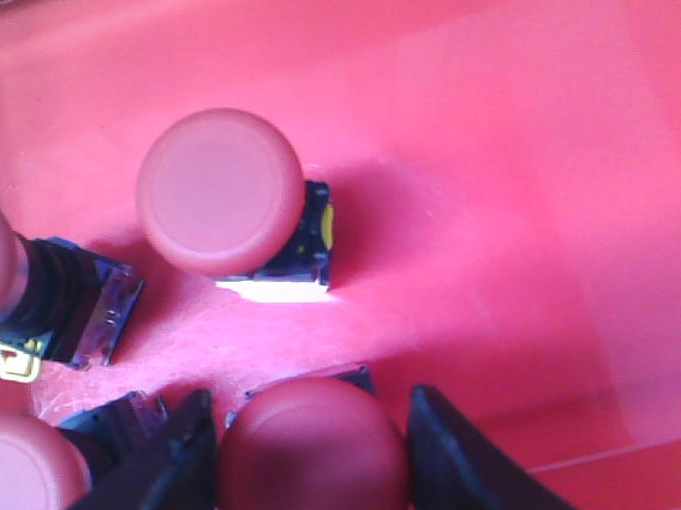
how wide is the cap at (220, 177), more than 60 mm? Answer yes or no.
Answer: No
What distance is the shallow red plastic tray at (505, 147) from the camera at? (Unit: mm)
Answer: Estimated at 206 mm.
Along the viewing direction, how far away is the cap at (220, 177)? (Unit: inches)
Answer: 5.3 in.
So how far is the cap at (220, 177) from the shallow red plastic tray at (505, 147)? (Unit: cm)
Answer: Approximately 11.6 cm.
